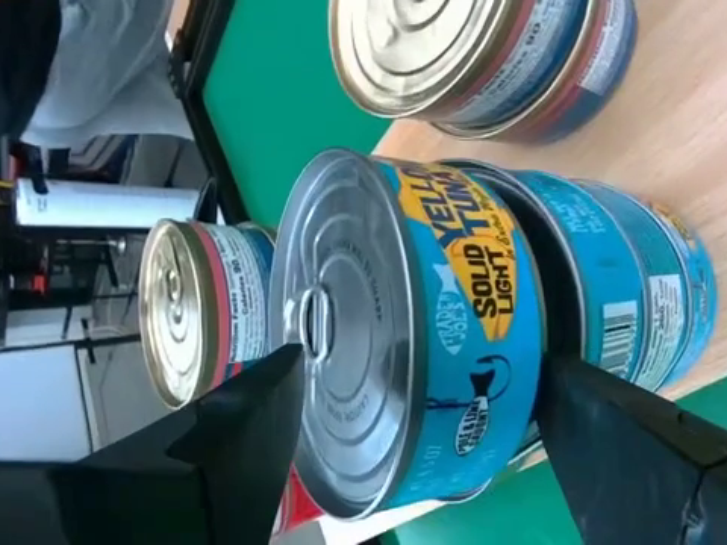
> So how far away from us is the spot at <718, 300> in this picture?
1: 30.0 cm
2: 9.1 cm
3: 16.5 cm
3
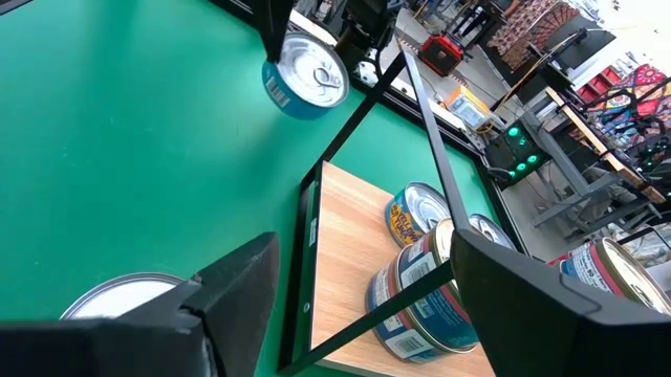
> So how far away from us is the spot at <583, 83> in this picture?
1: 368.8 cm
2: 668.8 cm
1
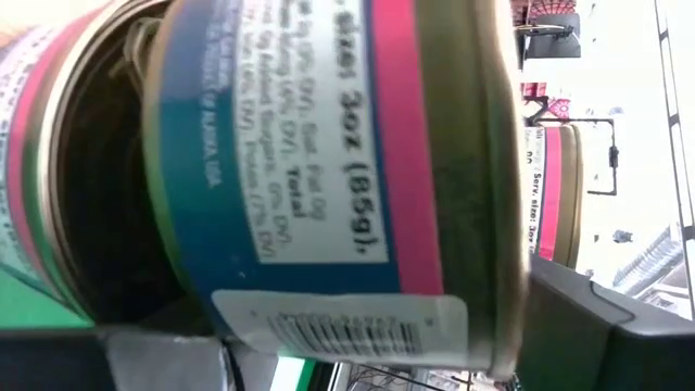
> So how far away from us is the spot at <648, 308> in this picture?
1: 6.4 cm
2: 10.2 cm
1
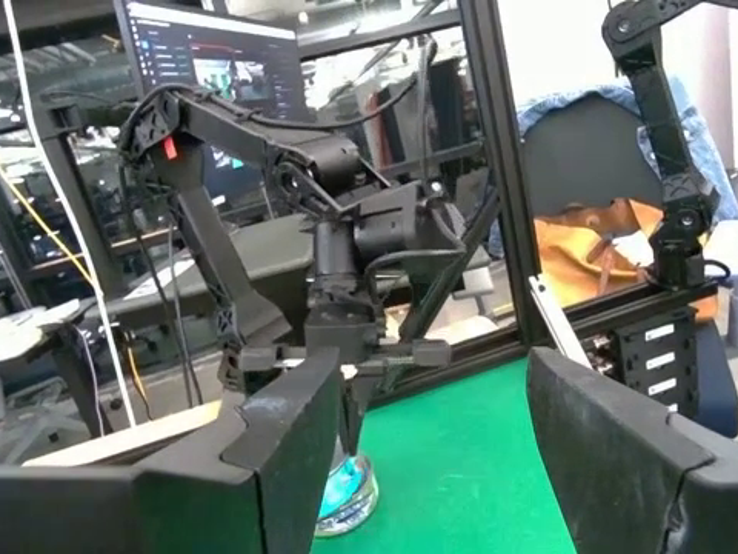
> So how far away from us is the spot at <515, 439> in this picture?
1: 226.8 cm
2: 50.7 cm
3: 107.2 cm
2
